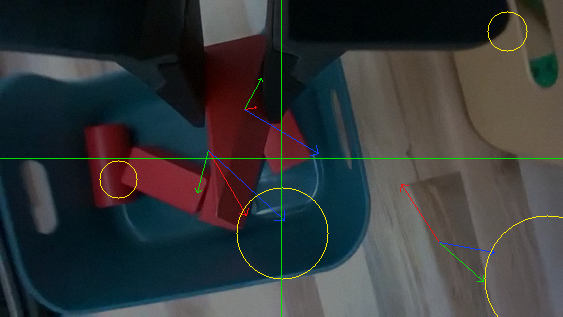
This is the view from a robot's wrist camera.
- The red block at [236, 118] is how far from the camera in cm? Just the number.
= 8.6
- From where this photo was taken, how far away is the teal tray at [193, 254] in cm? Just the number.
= 20.3
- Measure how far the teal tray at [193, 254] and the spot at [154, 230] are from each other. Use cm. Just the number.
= 5.6
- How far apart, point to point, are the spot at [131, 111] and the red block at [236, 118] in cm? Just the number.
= 18.1
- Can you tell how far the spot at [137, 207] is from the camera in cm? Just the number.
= 23.8
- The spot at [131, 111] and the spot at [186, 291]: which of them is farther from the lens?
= spot at [131, 111]
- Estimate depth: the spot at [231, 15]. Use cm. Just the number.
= 23.0
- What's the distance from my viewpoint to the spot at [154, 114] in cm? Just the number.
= 23.3
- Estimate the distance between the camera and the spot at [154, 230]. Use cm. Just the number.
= 23.8
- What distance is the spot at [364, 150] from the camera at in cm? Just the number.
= 22.8
